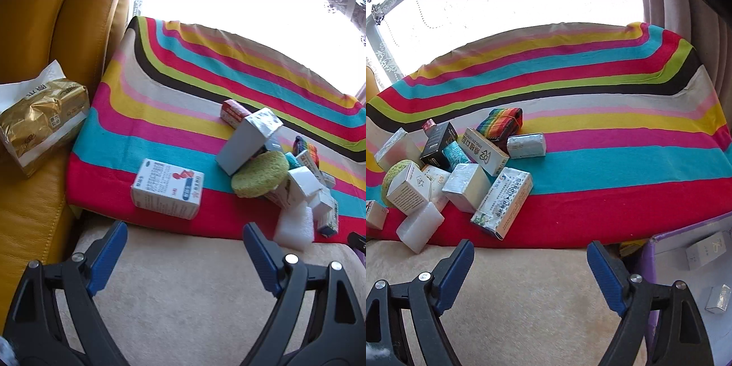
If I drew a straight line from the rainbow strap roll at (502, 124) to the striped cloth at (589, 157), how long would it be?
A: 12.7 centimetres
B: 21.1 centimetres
A: 12.7 centimetres
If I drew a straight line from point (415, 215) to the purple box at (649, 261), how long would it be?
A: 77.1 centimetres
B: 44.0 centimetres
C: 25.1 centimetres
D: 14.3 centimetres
C: 25.1 centimetres
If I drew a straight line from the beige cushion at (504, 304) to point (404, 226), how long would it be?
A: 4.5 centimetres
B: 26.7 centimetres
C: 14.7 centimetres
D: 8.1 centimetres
C: 14.7 centimetres
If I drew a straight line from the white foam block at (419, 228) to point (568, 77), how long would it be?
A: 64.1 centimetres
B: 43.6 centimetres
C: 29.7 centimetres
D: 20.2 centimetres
B: 43.6 centimetres
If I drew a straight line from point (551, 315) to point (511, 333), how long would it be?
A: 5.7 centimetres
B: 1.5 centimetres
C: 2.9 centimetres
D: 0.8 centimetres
C: 2.9 centimetres
